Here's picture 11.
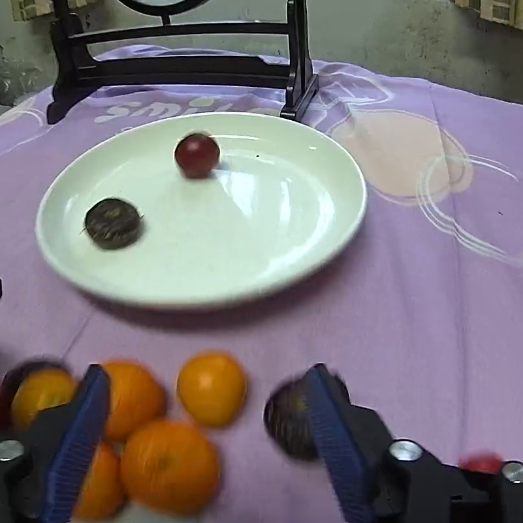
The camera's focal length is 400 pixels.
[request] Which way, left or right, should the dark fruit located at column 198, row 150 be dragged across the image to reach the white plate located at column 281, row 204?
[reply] Right
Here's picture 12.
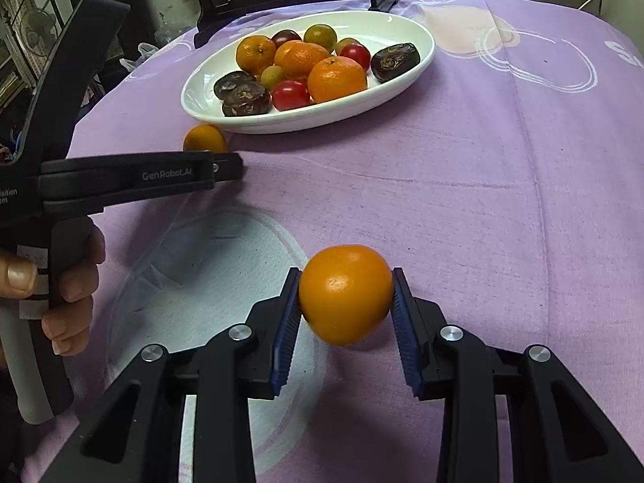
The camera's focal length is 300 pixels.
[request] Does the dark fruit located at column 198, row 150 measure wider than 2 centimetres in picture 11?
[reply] Yes
